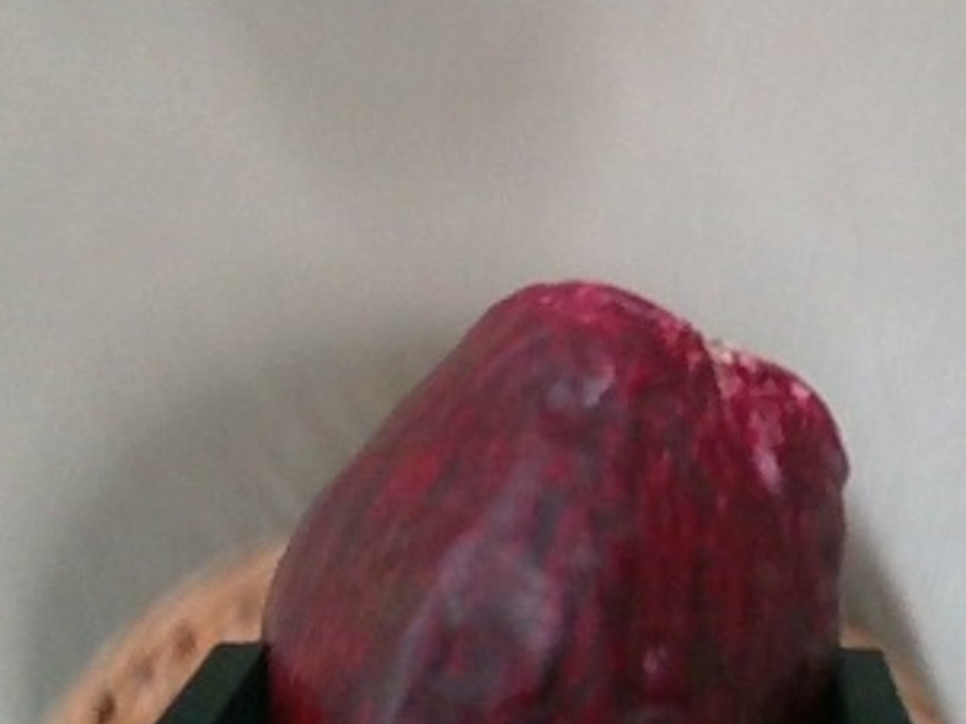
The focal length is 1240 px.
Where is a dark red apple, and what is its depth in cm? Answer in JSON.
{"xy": [546, 629], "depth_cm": 13.0}
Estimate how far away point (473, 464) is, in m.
0.139
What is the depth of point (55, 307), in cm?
31.0
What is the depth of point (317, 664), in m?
0.140
